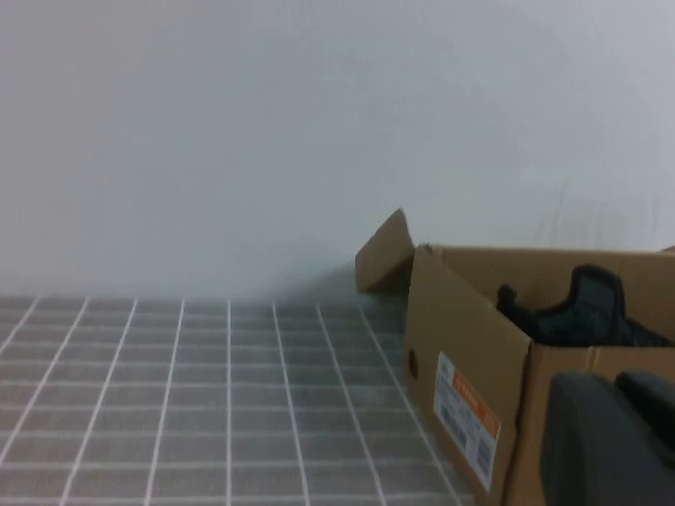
1. I need to know which of the point at (546, 370) and the box seen at (468, 357) is farther from the camera.
box seen at (468, 357)
2. What is the depth value of the point at (366, 162), in meters? Round it.
0.76
3. What's farther from the viewpoint: the point at (169, 134) or the point at (525, 486)?
point at (169, 134)
